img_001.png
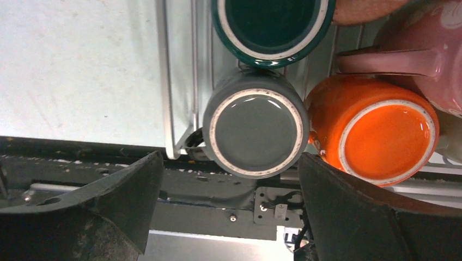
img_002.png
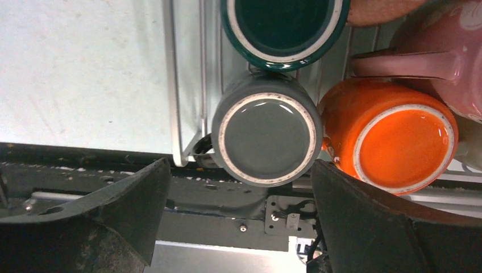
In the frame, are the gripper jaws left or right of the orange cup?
left

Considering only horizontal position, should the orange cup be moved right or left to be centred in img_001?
left

